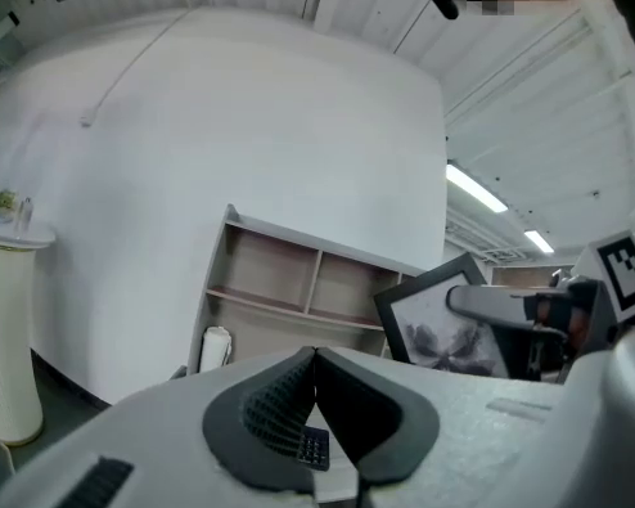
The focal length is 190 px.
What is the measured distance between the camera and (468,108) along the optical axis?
126.6 cm

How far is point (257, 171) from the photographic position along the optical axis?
71.4 centimetres

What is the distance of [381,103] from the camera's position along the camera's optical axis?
35.64 inches

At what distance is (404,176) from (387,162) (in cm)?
11.1

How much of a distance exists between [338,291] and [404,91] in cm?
129.7

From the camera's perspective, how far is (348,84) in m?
0.87

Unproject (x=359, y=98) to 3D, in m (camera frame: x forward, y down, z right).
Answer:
(0.872, -0.841, 0.227)

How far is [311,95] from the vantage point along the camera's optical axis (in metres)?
0.80

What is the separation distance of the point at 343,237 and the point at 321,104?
0.67 meters

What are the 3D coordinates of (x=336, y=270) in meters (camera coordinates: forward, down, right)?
(0.749, 0.065, 0.073)

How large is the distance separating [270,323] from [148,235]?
57.2cm

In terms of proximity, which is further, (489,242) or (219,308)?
(489,242)

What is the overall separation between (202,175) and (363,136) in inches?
29.26

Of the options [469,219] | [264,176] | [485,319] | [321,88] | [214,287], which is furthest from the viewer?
[469,219]

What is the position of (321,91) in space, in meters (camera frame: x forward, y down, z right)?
(0.819, -0.826, 0.025)

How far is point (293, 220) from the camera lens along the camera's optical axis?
2.409 feet

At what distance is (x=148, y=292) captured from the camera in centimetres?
57.6

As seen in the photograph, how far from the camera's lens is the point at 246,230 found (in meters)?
0.61

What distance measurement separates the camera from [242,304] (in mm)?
660

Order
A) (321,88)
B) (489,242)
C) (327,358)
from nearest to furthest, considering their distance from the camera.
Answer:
(327,358) < (321,88) < (489,242)

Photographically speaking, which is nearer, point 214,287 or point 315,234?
point 214,287

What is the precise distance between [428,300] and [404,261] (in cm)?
72.5
